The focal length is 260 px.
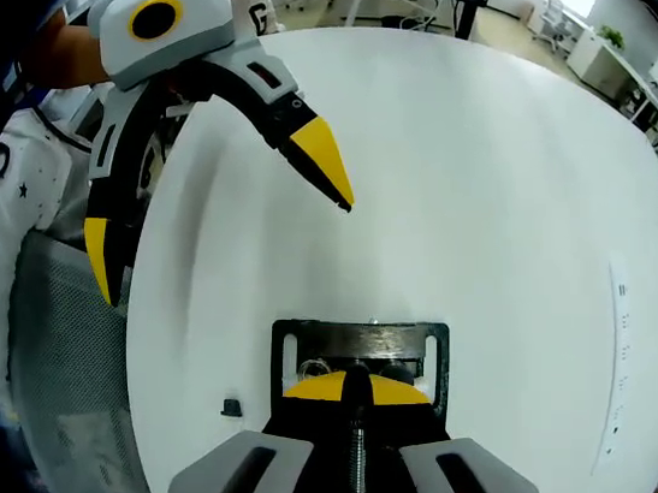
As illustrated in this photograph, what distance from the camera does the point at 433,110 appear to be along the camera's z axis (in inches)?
10.33

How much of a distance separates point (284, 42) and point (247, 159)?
0.292m

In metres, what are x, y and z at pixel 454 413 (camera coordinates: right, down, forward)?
(0.101, 0.139, 0.161)

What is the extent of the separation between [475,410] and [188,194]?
0.358 m

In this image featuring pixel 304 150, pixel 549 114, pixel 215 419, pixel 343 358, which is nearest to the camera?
pixel 304 150

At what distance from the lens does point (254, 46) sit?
0.116 metres

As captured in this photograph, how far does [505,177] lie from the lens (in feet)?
0.737

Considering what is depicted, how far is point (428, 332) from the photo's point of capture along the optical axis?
0.183 metres

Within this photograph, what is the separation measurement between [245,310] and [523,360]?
10.04 inches

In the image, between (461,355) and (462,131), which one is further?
(462,131)

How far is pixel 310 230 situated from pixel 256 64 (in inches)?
5.67

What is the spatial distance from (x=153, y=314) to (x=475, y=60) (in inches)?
23.45

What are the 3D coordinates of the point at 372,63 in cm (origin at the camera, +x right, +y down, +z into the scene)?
(5.8, -27.3, 30.4)

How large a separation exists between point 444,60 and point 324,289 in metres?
0.398

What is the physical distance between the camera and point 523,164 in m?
0.229

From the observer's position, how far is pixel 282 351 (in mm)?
188

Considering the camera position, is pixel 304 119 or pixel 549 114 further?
pixel 549 114

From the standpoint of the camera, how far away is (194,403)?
182 millimetres

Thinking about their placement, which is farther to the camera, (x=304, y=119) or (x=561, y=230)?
(x=561, y=230)

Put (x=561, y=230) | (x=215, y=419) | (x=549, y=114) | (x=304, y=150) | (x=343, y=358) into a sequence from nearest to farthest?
1. (x=304, y=150)
2. (x=343, y=358)
3. (x=215, y=419)
4. (x=561, y=230)
5. (x=549, y=114)

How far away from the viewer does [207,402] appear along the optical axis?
18.2cm

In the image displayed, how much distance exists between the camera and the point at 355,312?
0.649 ft

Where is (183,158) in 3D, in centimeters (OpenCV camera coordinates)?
(-18.7, -11.2, 27.4)
